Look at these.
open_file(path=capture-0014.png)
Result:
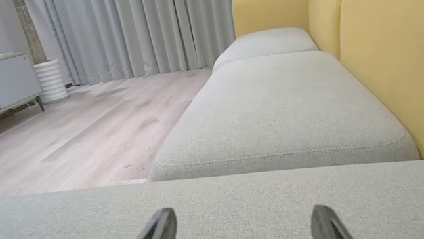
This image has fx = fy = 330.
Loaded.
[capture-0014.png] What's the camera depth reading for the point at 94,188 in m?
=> approx. 0.57 m
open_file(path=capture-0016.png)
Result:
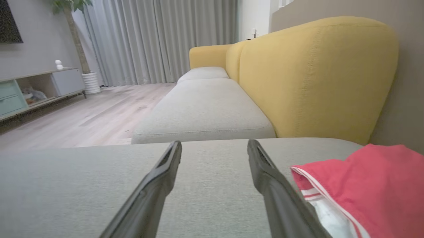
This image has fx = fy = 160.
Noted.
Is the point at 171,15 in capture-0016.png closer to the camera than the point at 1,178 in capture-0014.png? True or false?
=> false
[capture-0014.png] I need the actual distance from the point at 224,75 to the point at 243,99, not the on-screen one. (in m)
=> approx. 0.42 m
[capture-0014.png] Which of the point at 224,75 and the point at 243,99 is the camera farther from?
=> the point at 224,75
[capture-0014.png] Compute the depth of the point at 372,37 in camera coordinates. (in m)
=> approx. 1.01 m
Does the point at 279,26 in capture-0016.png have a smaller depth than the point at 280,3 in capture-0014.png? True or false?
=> true
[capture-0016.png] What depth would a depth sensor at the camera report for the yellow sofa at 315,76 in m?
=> approx. 0.46 m
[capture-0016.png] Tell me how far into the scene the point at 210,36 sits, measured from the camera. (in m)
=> approx. 3.24 m
